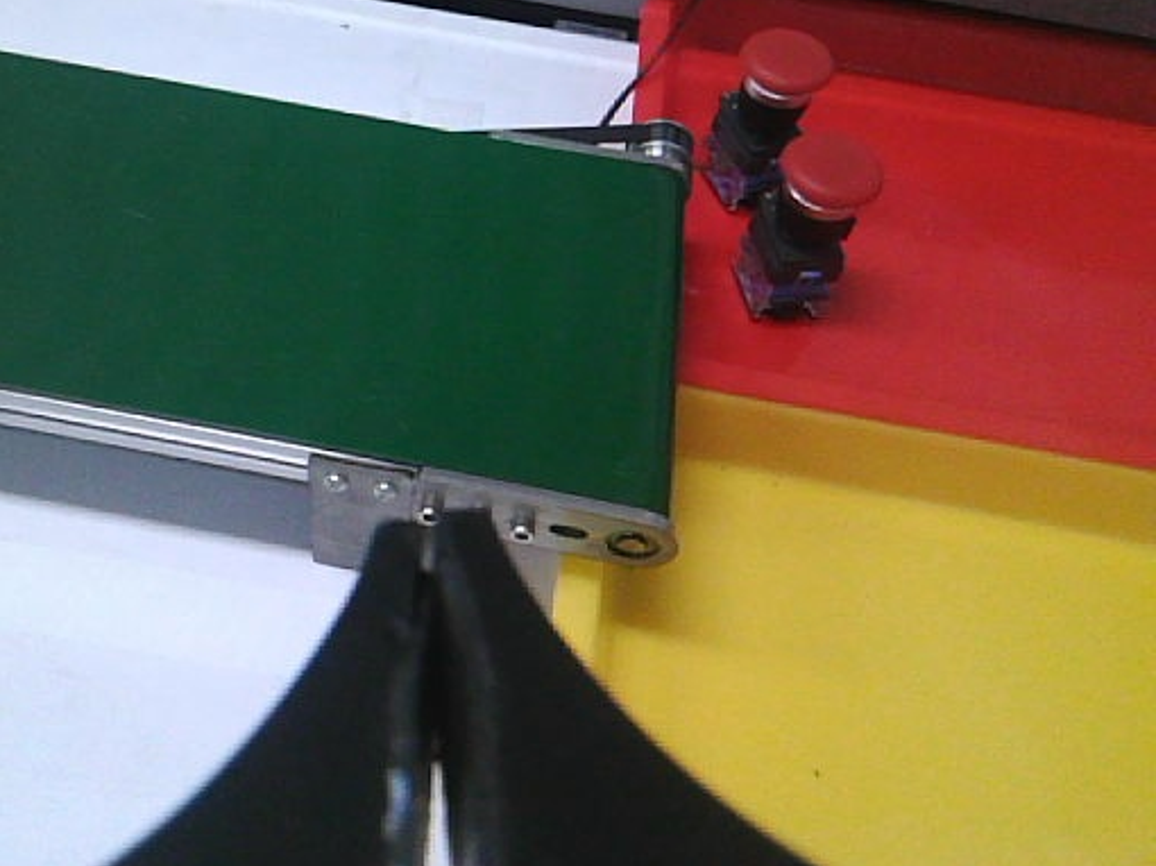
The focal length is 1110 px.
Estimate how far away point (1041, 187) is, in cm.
53.1
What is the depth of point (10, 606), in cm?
37.5
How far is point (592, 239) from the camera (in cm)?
40.0
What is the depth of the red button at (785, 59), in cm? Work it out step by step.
Real size ~ 3.5 cm
Edge pixels: (757, 31), (814, 89)
Size in pixels = sqrt((814 - 757)**2 + (89 - 31)**2) = 81 px
Distance = focal length * real size / size in pixels = 1110 * 3.5 / 81 = 48.0 cm
